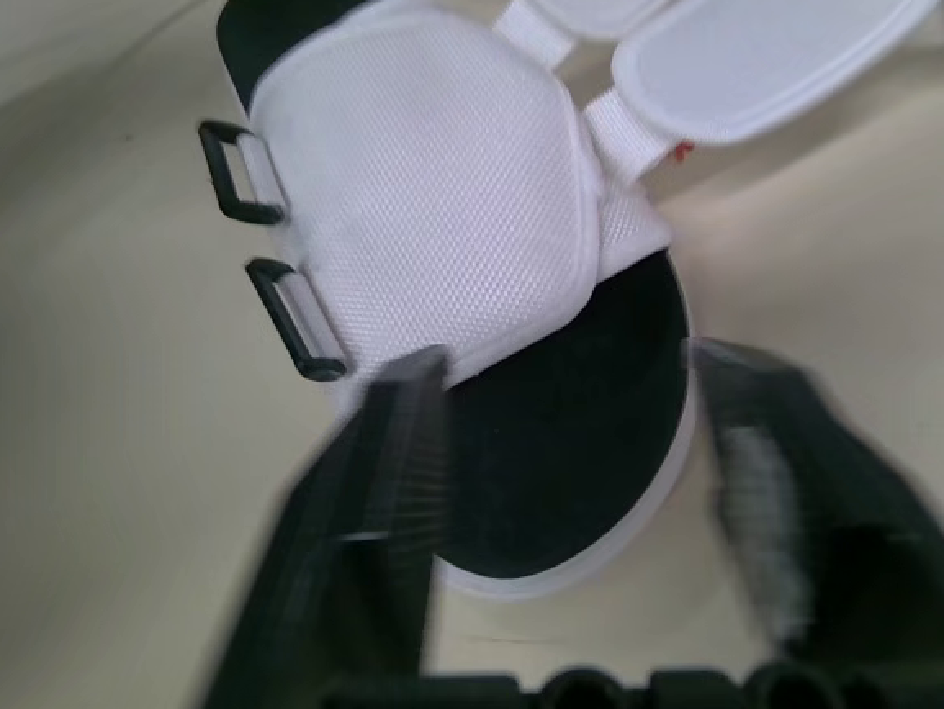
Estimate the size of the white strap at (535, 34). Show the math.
True size: about 2.1 cm
Edge pixels: (506, 10), (564, 58)
Apparent size = sqrt((564 - 506)^2 + (58 - 10)^2) = 75 px
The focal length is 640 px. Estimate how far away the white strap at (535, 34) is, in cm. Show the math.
Depth = focal length * true size / apparent size = 640 * 2.1 / 75 = 17.9 cm
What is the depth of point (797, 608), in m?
0.073
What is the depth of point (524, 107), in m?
0.158
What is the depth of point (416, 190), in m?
0.155
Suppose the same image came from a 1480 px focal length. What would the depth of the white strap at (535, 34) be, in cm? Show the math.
Depth = focal length * true size / apparent size = 1480 * 2.1 / 75 = 41.4 cm
